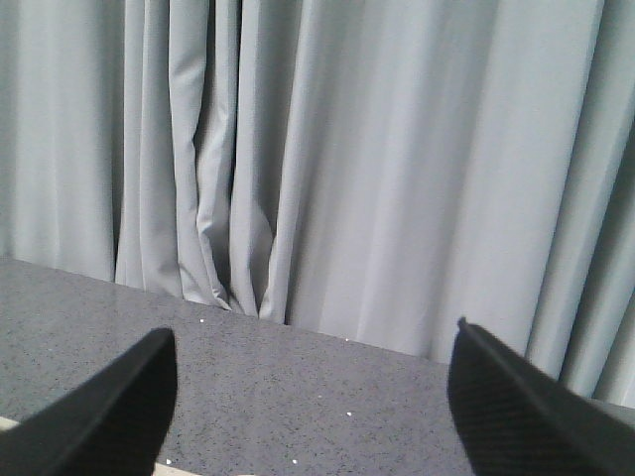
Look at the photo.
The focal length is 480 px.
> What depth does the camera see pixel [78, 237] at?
30.7 in
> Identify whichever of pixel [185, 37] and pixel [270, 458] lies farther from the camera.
pixel [185, 37]
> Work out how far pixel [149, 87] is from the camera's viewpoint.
26.3 in
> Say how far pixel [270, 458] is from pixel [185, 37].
20.5 in
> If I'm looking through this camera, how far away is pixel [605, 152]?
23.2 in
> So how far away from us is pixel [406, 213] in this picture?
25.8 in
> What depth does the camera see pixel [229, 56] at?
25.2 in
